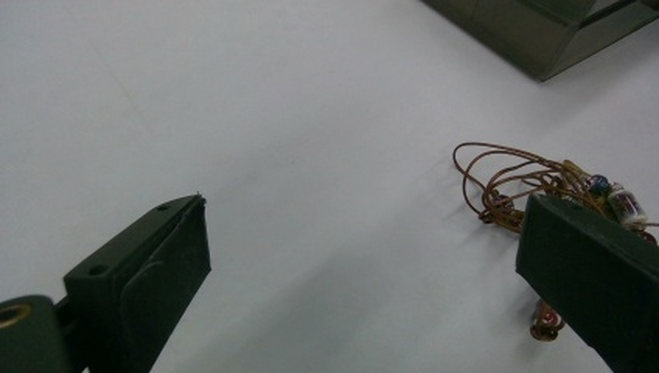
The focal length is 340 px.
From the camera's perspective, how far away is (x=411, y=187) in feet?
0.56

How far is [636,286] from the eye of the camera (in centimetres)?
6.1

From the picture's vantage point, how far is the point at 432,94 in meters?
0.20

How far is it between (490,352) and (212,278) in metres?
0.12

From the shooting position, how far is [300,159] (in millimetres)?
179

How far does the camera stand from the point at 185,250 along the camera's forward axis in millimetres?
79

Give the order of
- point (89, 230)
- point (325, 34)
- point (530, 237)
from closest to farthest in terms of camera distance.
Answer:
point (530, 237) → point (89, 230) → point (325, 34)

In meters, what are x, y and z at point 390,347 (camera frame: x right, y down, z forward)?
(0.024, 0.063, 0.132)

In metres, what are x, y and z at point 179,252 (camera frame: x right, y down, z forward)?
(-0.034, 0.015, 0.076)

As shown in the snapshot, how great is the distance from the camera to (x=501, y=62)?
0.22 meters

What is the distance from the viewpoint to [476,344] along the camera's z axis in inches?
5.18

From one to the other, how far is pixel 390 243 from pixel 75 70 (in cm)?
22.8

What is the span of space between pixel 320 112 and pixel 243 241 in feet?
0.28

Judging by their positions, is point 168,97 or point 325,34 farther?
point 325,34

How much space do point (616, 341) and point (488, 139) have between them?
0.14m

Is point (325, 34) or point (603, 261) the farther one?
point (325, 34)

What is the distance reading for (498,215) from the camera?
0.15m
